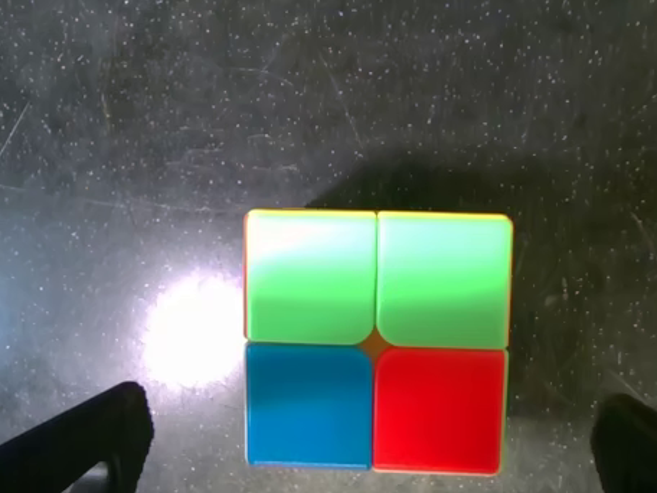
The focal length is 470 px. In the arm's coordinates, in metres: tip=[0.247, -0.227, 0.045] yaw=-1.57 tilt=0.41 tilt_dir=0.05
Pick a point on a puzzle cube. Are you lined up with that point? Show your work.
Puzzle cube: at (378, 339)
Where the gripper would land: (373, 397)
Error right in the picture ≈ 0.001 m
Error up in the picture ≈ 0.015 m
Picture right, in the arm's axes = (cos(yaw), sin(yaw)) = (cos(-1.57), sin(-1.57)) = (0.001, -1.000)
Picture up, in the arm's axes = (-sin(yaw), cos(yaw)) = (1.000, 0.001)
Move = error right × picture right + error up × picture up = 0.001 × (0.001, -1.000) + 0.015 × (1.000, 0.001) = (0.015, -0.001) m
New position = tip + move = (0.247, -0.227) + (0.015, -0.001) = (0.262, -0.228) m
Length of the move = √(0.015² + (-0.001)²) = 0.015 m
Lined up (within 0.02 m)? 0.015 < 0.02, so yes
